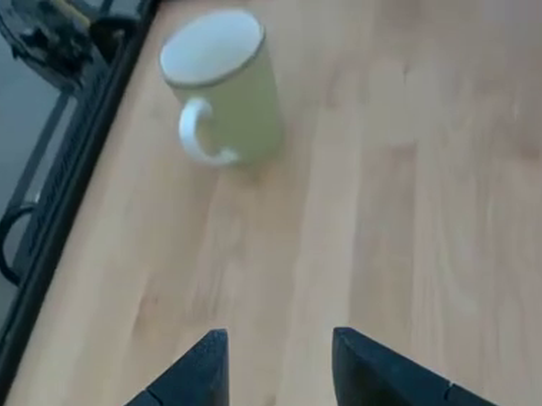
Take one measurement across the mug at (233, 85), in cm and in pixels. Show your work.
Physical size ≈ 8.3 cm
Opposite edges: (178, 97), (273, 78)
Size in pixels = sqrt((273 - 178)^2 + (97 - 78)^2) = 97 px
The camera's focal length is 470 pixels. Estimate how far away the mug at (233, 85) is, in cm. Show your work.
Depth = focal length * physical size / size in pixels = 470 * 8.3 / 97 = 40.2 cm
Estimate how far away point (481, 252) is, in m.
0.352
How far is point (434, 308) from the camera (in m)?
0.344
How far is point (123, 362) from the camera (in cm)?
40.5
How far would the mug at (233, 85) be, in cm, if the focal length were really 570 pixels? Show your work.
Depth = focal length * physical size / size in pixels = 570 * 8.3 / 97 = 48.8 cm
